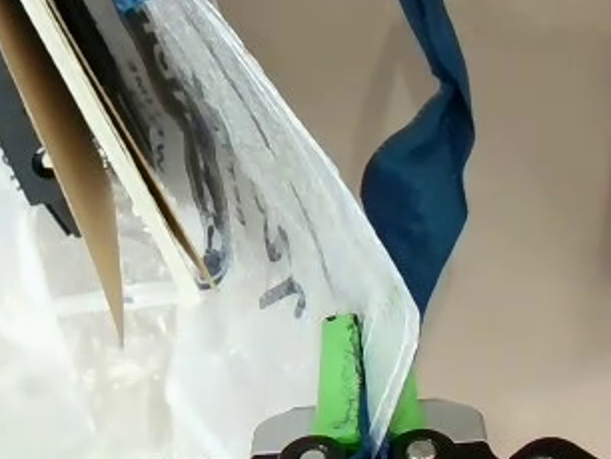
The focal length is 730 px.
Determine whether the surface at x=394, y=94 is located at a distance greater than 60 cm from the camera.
No.
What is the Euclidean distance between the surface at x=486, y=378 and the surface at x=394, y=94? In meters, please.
Close to 0.139 m.
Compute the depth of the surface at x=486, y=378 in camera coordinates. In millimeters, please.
The surface at x=486, y=378 sits about 333 mm away.
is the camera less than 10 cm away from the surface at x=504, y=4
No.
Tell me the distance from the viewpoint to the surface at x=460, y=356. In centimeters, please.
It's roughly 33.3 cm from the lens.
